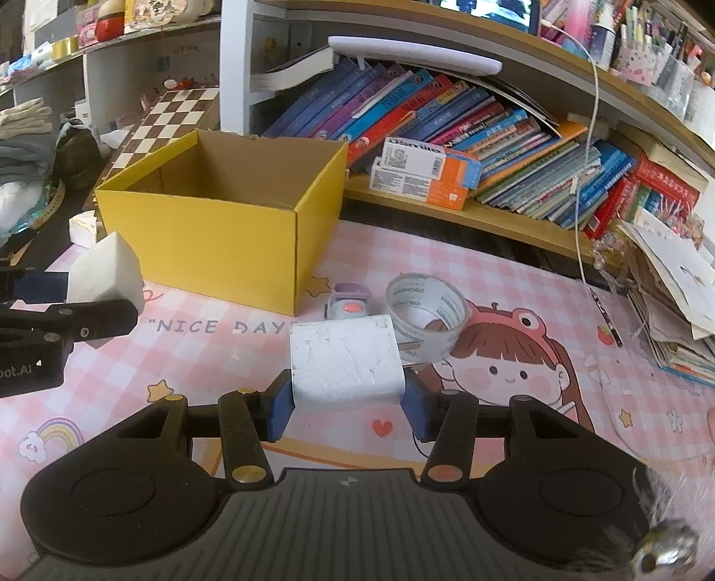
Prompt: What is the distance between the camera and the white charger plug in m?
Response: The white charger plug lies at roughly 0.135 m from the camera.

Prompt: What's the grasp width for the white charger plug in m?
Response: The physical width of the white charger plug comes out to 0.045 m.

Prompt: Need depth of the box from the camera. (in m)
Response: The z-distance from the camera to the box is 0.285 m.

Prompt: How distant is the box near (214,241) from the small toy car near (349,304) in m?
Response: The straight-line distance between the small toy car and the box is 0.136 m.

